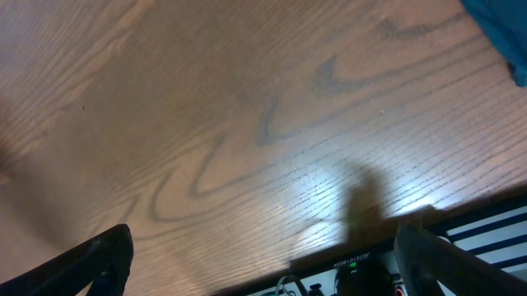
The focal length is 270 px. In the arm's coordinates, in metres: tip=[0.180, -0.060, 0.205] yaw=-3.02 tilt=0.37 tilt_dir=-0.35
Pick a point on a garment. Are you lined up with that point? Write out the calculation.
Garment: at (500, 15)
Spot straight below the gripper: (327, 129)
Offset right in the image ≈ 0.131 m
Offset up in the image ≈ 0.106 m
Image right, in the arm's axes = (cos(yaw), sin(yaw)) = (cos(-3.02), sin(-3.02)) = (-0.993, -0.121)
Image up, in the arm's axes = (-sin(yaw), cos(yaw)) = (0.121, -0.993)
Move = offset right · image right + offset up · image up = 0.131 · (-0.993, -0.121) + 0.106 · (0.121, -0.993) = (-0.117, -0.121) m
Target = tip + move = (0.180, -0.060) + (-0.117, -0.121) = (0.063, -0.181) m
Length of the move = √((-0.117)² + (-0.121)²) = 0.168 m
Lined up (within 0.02 m)? 0.168 ≥ 0.02, so no
